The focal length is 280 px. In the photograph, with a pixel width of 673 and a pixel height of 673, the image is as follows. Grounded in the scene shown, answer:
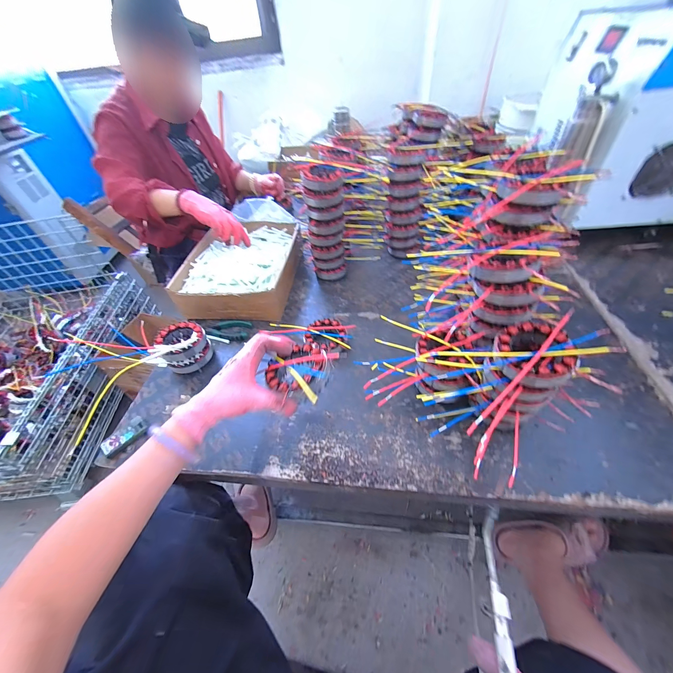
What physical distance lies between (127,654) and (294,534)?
60.5 centimetres

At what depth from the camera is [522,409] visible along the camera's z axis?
0.387 m

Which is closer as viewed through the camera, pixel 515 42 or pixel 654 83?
pixel 654 83

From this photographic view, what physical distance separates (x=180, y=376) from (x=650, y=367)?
845mm

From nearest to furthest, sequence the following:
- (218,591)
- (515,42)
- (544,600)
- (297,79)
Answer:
1. (218,591)
2. (544,600)
3. (515,42)
4. (297,79)

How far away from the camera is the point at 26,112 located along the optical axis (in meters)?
1.205

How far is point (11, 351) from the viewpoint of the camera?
1130mm

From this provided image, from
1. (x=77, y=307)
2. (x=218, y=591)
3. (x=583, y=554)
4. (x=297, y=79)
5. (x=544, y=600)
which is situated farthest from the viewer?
(x=297, y=79)

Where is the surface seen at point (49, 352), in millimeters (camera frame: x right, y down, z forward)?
(-1051, 59, 1036)

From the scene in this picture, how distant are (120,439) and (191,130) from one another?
37.80 inches

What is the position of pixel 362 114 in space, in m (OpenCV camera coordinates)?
(0.171, -1.438, 1.835)

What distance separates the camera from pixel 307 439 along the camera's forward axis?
45.6 cm

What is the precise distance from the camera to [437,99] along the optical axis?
1.229m

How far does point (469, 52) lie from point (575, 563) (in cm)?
167.1

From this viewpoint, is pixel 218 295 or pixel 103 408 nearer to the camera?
pixel 218 295

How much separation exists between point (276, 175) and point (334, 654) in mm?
1360

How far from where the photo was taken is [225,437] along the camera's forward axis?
0.472 meters

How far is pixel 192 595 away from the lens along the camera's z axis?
0.335 meters

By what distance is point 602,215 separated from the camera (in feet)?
2.290

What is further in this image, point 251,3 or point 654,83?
point 251,3

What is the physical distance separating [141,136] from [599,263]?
121.7 cm

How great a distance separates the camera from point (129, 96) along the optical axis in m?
0.752

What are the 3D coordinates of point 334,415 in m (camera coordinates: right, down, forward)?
(-0.003, 0.135, 0.481)
